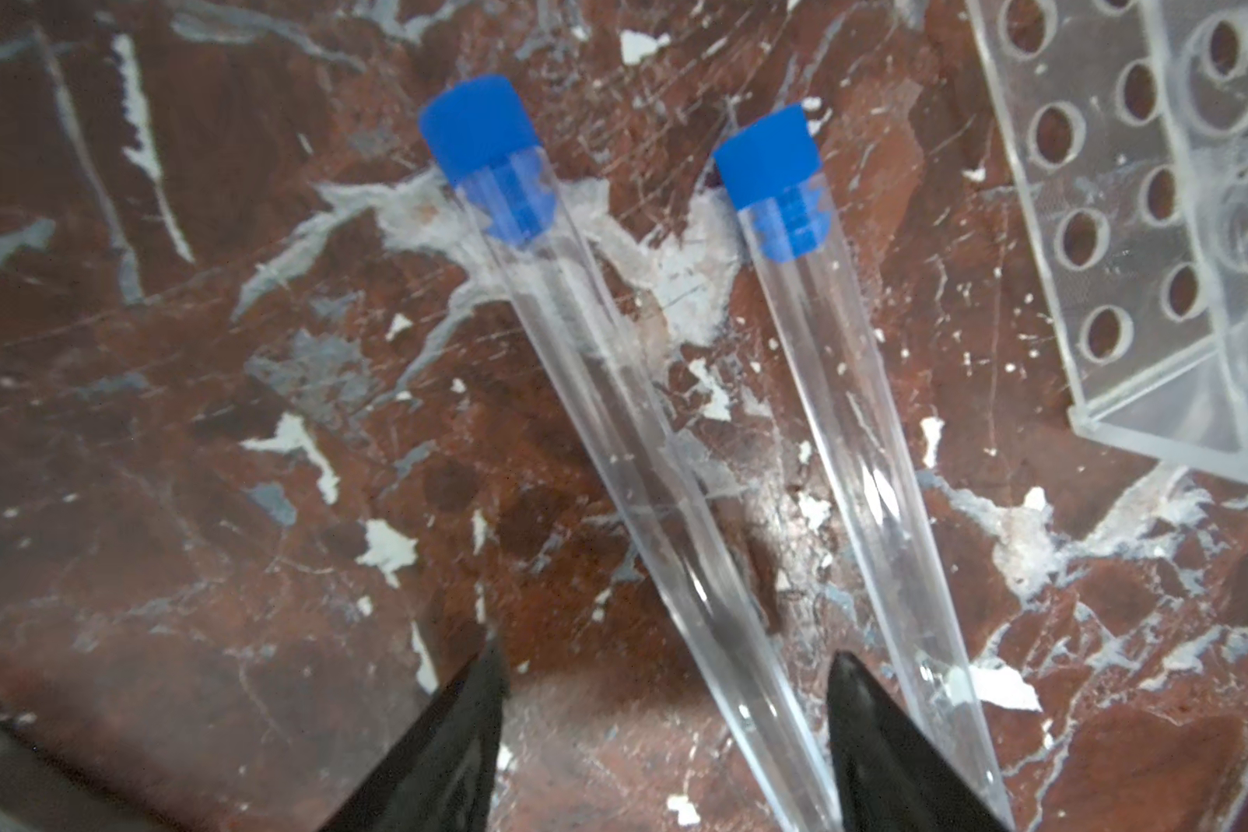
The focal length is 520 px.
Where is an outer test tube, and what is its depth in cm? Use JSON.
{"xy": [767, 158], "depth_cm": 8.2}
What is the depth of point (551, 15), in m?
0.09
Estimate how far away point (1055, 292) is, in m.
0.11
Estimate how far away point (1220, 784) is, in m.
0.14
